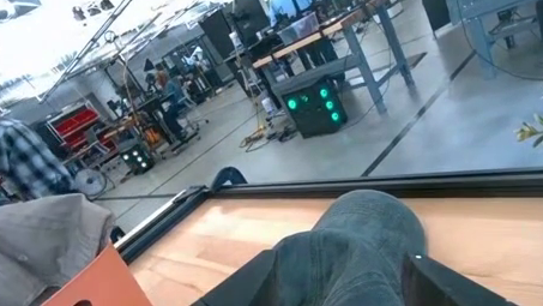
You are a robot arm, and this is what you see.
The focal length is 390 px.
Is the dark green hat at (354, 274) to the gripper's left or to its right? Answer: Right
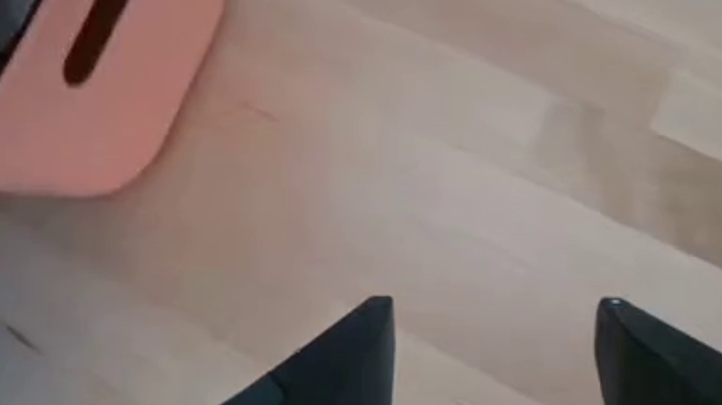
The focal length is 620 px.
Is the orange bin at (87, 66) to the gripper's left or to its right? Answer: Left
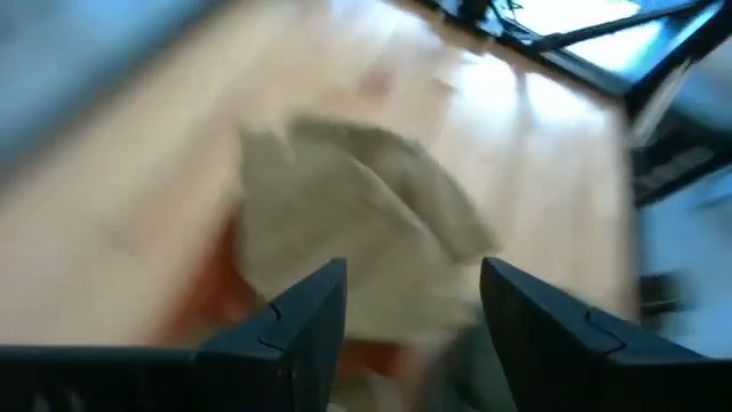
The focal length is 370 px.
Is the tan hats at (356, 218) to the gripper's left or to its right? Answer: Left
